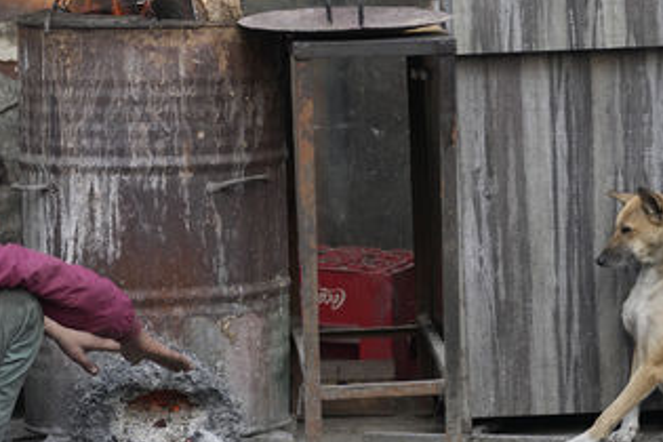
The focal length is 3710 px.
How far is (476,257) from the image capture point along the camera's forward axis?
13373mm

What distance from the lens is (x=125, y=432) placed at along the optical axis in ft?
41.5

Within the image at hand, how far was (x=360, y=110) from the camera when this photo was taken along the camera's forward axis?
52.7 ft

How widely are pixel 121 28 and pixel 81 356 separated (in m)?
1.45

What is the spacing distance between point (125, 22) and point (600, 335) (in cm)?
212

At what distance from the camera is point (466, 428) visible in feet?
44.0

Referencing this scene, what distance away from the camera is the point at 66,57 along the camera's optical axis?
12.9 metres

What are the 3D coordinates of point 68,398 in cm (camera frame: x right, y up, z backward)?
(-93, -63, -1313)

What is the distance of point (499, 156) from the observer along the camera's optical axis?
1333 centimetres

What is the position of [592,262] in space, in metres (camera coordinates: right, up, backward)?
(0.95, -0.15, -13.46)

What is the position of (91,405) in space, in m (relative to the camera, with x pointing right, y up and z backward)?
(-0.83, -0.63, -12.76)

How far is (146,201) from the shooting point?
42.2ft

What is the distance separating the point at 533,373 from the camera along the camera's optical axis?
13.5 meters

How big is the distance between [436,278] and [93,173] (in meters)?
1.73

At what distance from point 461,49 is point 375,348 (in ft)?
6.04

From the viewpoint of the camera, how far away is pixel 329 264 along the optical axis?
1489cm

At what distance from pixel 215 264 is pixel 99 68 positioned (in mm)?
824

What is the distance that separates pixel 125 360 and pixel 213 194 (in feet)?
2.21
